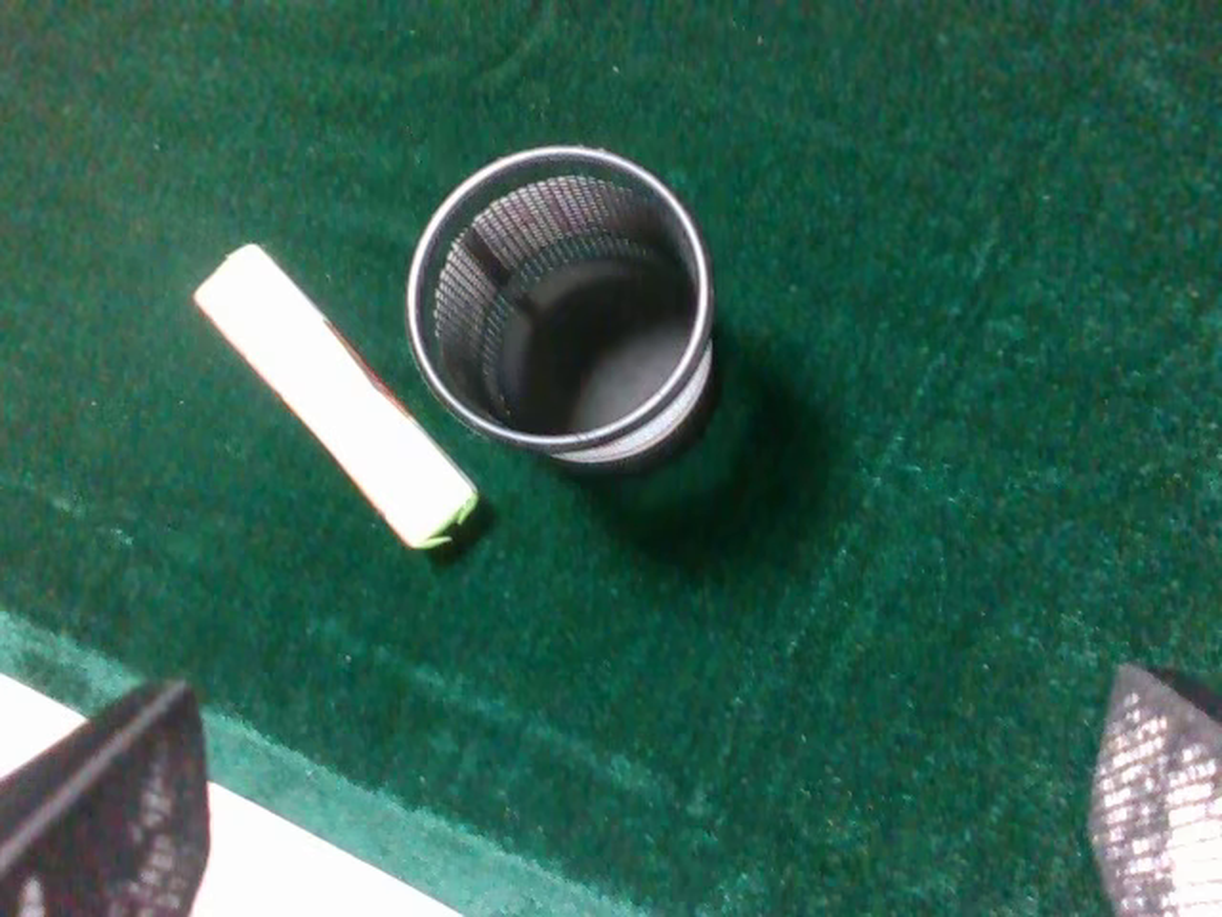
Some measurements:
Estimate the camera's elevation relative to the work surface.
Around 16.3 inches.
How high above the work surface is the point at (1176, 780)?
Around 12.1 inches.
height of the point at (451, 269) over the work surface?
Around 3.1 inches.
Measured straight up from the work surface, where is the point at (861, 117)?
Around 0.0 inches.
